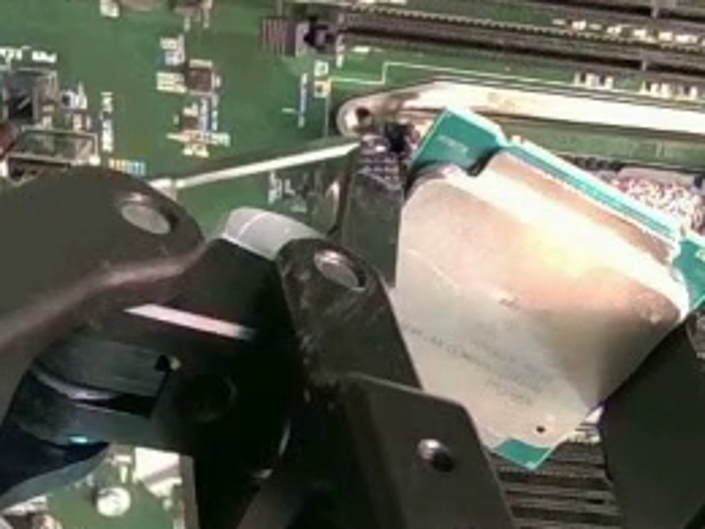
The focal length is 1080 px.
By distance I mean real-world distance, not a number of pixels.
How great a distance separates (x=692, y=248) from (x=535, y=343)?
0.025 m

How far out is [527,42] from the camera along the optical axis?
8.21 inches

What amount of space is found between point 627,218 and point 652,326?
1.5cm

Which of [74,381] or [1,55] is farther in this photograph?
[1,55]

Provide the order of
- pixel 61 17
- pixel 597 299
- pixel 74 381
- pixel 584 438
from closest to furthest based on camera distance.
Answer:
1. pixel 74 381
2. pixel 597 299
3. pixel 61 17
4. pixel 584 438

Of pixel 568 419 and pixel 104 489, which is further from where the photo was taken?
pixel 104 489

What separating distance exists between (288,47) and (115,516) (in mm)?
132

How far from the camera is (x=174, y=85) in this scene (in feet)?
0.725

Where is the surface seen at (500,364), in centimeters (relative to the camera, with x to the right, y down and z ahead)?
(2.0, 1.4, 14.5)

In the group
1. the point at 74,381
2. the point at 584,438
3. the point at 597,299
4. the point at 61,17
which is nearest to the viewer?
the point at 74,381

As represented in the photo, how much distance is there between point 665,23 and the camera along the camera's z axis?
20.6cm

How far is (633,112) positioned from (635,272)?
0.087 metres

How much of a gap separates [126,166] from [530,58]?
8.6cm

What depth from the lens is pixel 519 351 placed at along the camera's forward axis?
0.143 metres

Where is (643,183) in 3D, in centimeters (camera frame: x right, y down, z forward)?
(6.0, -1.7, 21.9)

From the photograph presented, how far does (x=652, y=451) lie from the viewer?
13.5cm

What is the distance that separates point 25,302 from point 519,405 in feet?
0.259

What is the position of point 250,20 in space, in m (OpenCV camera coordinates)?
(-0.019, -0.047, 0.214)

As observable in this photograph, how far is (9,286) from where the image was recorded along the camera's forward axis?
9.3 centimetres

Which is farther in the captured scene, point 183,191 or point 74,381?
point 183,191

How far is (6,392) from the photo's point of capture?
0.310ft

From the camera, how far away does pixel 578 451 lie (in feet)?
0.818

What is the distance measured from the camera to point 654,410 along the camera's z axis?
0.137 meters
